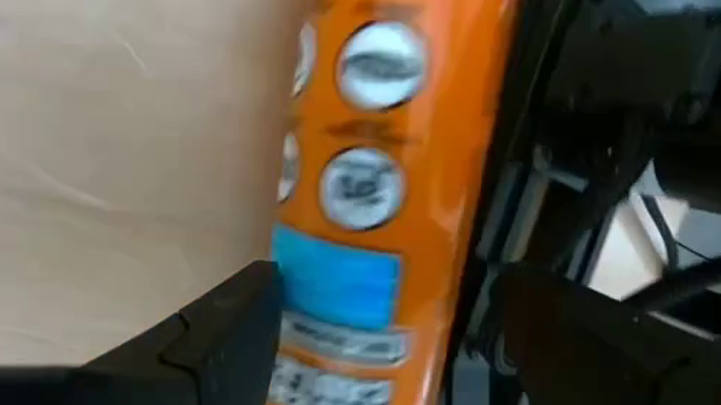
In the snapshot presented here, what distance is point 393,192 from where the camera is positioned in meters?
0.096

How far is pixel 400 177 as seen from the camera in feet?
0.312

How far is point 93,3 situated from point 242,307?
7.6cm

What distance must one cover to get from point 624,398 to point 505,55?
0.069m

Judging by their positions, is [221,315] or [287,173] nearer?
[221,315]

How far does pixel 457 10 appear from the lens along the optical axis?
9.1 cm

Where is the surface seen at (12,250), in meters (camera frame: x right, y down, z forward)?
(-0.078, 0.011, 0.102)

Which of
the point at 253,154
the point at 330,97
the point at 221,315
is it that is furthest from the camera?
the point at 253,154

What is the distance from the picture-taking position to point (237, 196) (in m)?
0.126

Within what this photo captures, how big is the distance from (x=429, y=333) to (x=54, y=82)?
0.099 meters

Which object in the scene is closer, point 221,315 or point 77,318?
point 221,315

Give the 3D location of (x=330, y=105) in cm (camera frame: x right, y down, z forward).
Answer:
(-0.6, -2.0, 9.5)

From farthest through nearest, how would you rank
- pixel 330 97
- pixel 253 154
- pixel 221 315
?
pixel 253 154 → pixel 330 97 → pixel 221 315

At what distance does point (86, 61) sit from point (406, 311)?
8.9 centimetres

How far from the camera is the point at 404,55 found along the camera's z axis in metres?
0.091

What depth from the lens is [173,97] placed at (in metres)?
0.112

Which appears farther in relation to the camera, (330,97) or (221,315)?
(330,97)

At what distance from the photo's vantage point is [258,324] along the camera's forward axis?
0.082m

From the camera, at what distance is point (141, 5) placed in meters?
0.104

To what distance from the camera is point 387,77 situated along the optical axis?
0.092 metres

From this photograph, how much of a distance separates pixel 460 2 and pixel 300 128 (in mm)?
41

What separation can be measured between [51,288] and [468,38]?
108mm

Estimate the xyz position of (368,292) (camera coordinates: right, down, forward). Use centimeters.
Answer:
(0.2, 1.9, 9.9)
